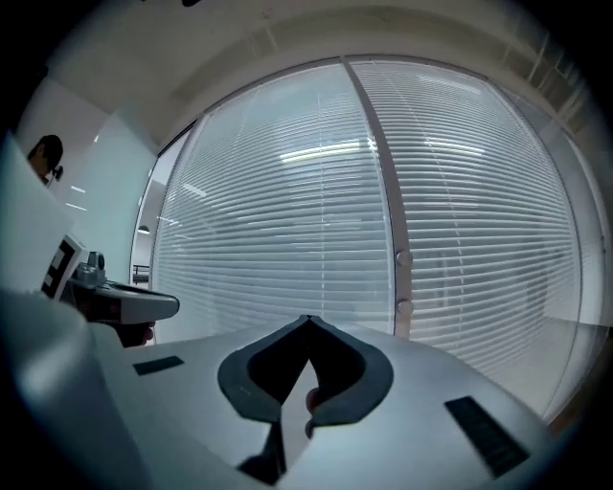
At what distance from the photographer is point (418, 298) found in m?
0.23

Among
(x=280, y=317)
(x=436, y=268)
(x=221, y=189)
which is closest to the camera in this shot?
(x=436, y=268)

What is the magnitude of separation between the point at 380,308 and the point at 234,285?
371 millimetres

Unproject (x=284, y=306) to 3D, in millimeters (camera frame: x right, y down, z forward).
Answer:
(-55, 149, 321)

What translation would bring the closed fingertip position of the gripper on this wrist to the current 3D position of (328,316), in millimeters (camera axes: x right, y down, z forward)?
(49, 103, 182)

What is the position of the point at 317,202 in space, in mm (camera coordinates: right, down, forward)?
(22, -100, 343)

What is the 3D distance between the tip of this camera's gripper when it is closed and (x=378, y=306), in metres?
0.23

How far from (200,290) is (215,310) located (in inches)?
3.86

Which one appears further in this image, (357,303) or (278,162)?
(278,162)

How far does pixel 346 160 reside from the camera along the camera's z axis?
33.8 centimetres

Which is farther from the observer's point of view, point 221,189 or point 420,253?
point 221,189

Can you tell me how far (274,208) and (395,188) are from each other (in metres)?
0.30

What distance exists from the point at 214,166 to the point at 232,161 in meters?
0.11

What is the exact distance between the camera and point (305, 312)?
303 mm

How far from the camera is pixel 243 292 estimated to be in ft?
1.18

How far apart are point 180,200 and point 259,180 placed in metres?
0.47

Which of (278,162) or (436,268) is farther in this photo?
(278,162)

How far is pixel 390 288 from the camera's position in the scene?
258 millimetres

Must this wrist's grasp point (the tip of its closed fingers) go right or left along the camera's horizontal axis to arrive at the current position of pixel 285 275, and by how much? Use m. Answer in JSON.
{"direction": "left", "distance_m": 0.046}

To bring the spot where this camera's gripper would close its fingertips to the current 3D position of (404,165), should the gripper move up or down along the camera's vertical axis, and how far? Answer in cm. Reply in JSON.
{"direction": "up", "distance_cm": 24.0}

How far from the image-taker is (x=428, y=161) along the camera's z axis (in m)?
0.27

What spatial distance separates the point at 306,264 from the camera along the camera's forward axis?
32.5 centimetres

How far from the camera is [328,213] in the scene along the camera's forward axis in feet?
1.08

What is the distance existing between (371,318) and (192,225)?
65.1 cm

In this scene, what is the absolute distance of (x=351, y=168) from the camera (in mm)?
330

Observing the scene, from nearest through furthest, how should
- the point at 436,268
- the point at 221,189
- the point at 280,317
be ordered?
the point at 436,268
the point at 280,317
the point at 221,189

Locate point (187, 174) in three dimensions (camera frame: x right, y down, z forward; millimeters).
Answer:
(-609, -346, 561)
